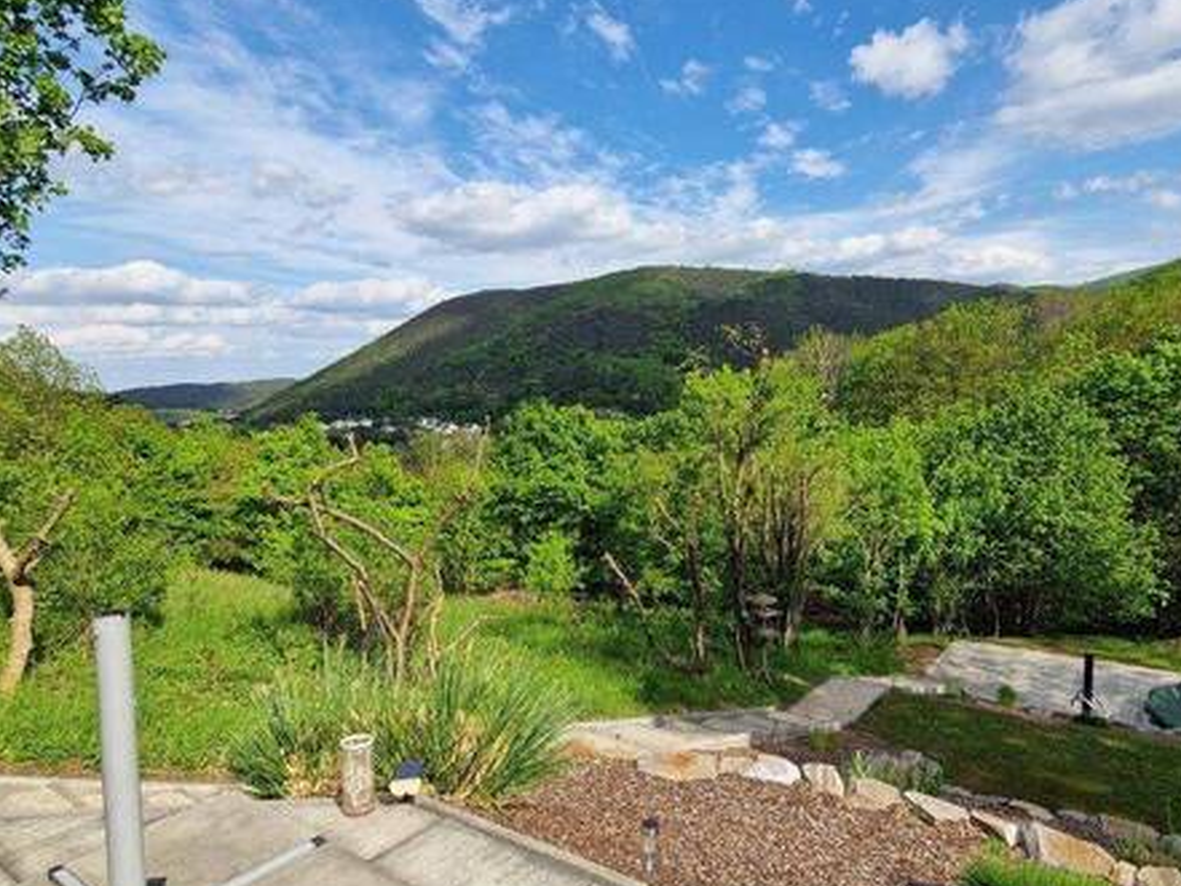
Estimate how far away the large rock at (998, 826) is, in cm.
538.9
